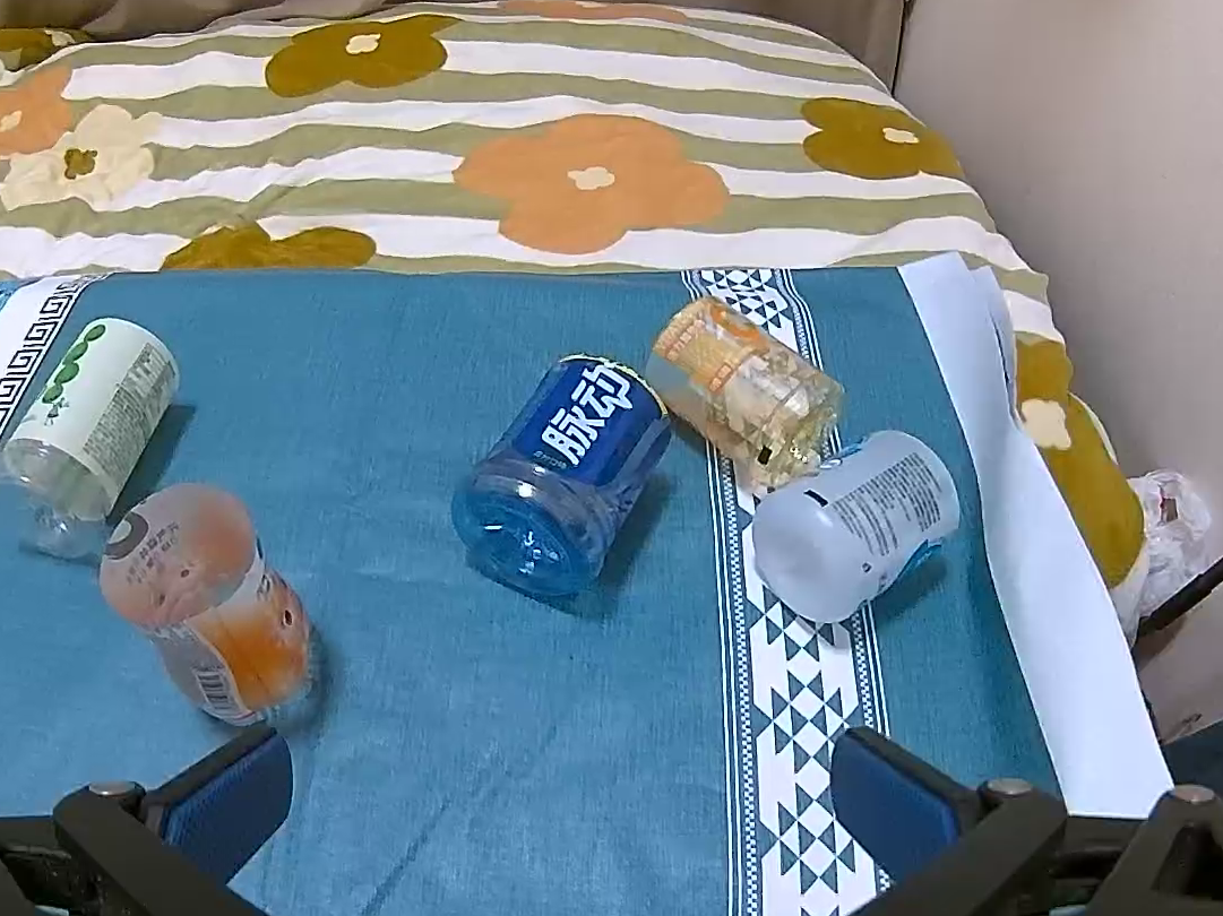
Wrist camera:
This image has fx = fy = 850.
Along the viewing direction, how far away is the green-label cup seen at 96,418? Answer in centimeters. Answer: It's about 34.6 cm away.
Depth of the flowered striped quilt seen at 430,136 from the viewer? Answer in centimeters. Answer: The flowered striped quilt seen at 430,136 sits about 90.8 cm away.
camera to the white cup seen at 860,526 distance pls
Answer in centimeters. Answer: That's 31.4 cm.
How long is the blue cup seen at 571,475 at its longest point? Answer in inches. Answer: It comes to about 4.2 in.
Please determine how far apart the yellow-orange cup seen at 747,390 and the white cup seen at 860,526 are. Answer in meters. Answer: 0.084 m
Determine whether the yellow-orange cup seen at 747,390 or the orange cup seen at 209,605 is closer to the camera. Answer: The orange cup is closest.
